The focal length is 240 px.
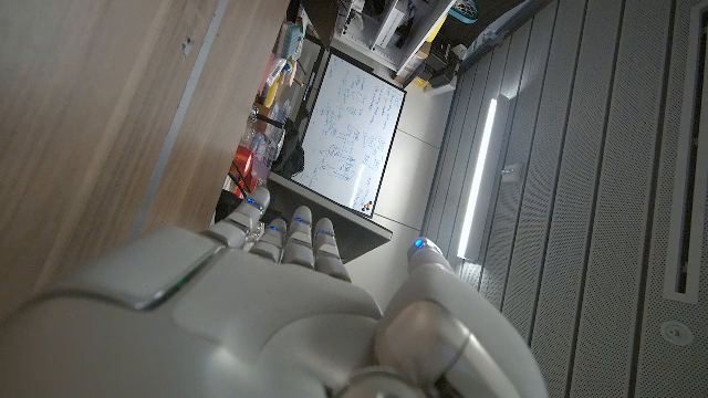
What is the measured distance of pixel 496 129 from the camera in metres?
1.925

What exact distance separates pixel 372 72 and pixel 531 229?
5.584ft

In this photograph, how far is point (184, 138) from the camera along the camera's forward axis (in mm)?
278

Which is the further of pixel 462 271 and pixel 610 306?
pixel 462 271

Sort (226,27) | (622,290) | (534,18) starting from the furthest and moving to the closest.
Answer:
1. (534,18)
2. (622,290)
3. (226,27)

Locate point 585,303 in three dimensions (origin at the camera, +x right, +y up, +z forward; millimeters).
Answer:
(1117, -431, 1158)

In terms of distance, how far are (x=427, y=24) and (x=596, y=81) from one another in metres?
1.158

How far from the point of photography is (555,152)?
1.509 m

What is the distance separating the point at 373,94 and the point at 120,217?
2.246 meters

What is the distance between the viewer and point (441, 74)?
7.707 feet

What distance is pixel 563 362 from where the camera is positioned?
3.825 ft

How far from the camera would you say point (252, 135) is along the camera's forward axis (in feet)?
2.486

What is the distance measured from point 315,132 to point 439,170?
4.495 ft

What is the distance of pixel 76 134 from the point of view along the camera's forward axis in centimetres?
15.0

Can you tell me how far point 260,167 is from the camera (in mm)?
832

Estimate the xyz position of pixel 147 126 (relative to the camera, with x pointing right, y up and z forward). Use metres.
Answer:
(-0.173, 0.062, 0.210)

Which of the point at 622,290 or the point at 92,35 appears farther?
the point at 622,290

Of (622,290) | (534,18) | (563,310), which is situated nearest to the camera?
(622,290)

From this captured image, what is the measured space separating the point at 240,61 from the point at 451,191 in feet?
7.337

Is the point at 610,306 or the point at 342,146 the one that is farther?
the point at 342,146

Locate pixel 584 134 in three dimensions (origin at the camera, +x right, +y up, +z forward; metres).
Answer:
(1.336, 0.369, 1.391)

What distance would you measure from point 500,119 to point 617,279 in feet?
4.172

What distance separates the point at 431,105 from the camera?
268.1 centimetres
